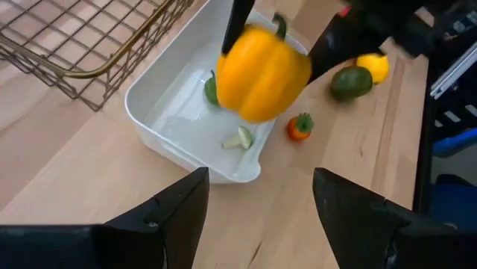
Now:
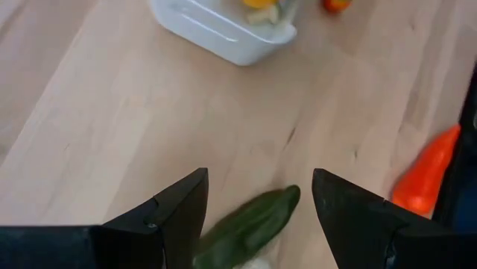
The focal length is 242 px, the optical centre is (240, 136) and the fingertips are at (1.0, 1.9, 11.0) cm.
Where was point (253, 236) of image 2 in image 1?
out of view
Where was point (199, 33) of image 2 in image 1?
[178, 159]
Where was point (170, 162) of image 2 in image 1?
out of view
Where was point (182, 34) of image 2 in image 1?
[163, 155]
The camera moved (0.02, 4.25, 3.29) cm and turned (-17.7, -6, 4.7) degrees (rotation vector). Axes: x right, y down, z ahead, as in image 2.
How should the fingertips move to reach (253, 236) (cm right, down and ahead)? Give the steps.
Match in image 1: out of view, so can't triangulate
Depth: about 23.6 cm
Right of the camera = (x - centre x) * depth / focal length = (253 - 240) * 23.6 / 242 = 1.3 cm
Down from the camera = (y - centre y) * depth / focal length = (236 - 136) * 23.6 / 242 = 9.8 cm
Offset = (right, down, depth) - fingertips = (1.3, 9.8, 23.6) - (1.0, 1.9, 11.0) = (0.3, 7.9, 12.6) cm
Is that point where the fingertips would close? no
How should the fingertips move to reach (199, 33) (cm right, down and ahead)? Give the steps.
Match in image 1: (178, 159)
Lens distortion: small
Without the rotation = (178, 159) rotated by (17.7, 6, -4.7) degrees = (203, 88)
Disparity in y = 88 - 33 = 55 px
Pixels from centre = 88 - 136 = -48 px
Depth = (focal length * move down - pixels from centre * move ahead) / disparity = (242 * 4.25 - (-48) * 3.29) / 55 = (1028.5 - (-157.92)) / 55 = 1186.42 / 55 = 21.6 cm
Right of the camera = (x - centre x) * depth / focal length = (199 - 240) * 21.6 / 242 = -3.7 cm
Down from the camera = (y - centre y) * depth / focal length = (33 - 136) * 21.6 / 242 = -9.2 cm
Offset = (right, down, depth) - fingertips = (-3.7, -9.2, 21.6) - (1.0, 1.9, 11.0) = (-4.7, -11.1, 10.6) cm
Is that point where the fingertips would close? no
